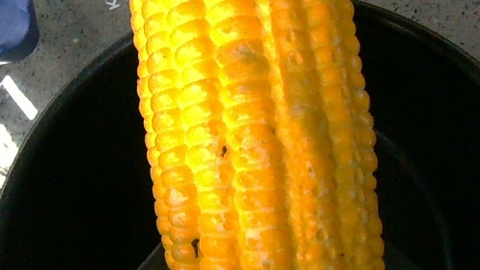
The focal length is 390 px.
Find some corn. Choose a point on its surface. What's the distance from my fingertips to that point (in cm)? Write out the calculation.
Where the fingertips would meet: pixel (268, 232), depth ≈ 10.0 cm
Corn: pixel (260, 140), depth ≈ 6.5 cm
Ahead = object depth - fingertip depth = 6.5 - 10.0 = -3.5 cm
Right of the fingertips ≈ -0.4 cm
Down from the fingertips ≈ -2.3 cm
Straight-line distance = √(ahead² + right² + down²) = √((-3.5)² + (-0.4)² + (-2.3)²) = 4.2 cm
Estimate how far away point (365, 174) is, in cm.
7.2
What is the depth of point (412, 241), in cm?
16.2
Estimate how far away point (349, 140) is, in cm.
6.9
